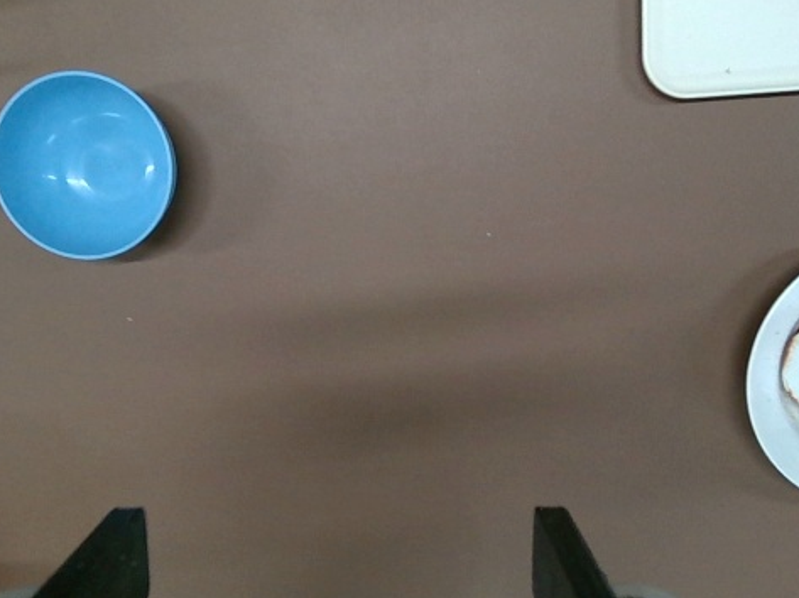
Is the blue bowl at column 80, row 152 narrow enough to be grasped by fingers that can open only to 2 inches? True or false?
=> false
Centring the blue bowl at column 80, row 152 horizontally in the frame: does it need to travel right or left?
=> right
